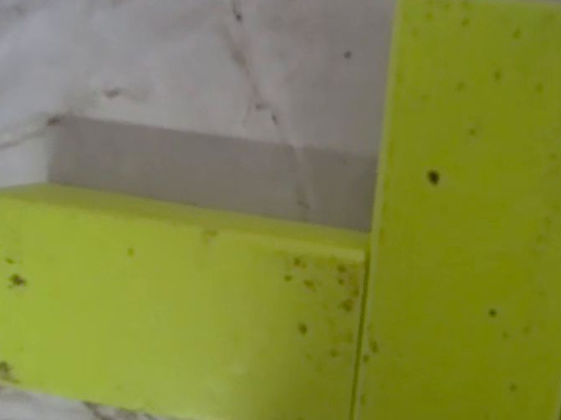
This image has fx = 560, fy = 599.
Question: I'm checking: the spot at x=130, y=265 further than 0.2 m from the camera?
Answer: No.

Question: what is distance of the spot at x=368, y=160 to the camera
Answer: Roughly 8.9 cm from the viewpoint.

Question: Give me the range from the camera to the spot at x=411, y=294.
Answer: 7.4 cm or so.

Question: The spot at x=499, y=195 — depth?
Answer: Roughly 6.9 cm from the viewpoint.

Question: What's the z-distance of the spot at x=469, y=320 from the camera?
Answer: Approximately 7.2 cm.

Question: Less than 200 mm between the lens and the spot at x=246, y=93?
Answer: Yes.

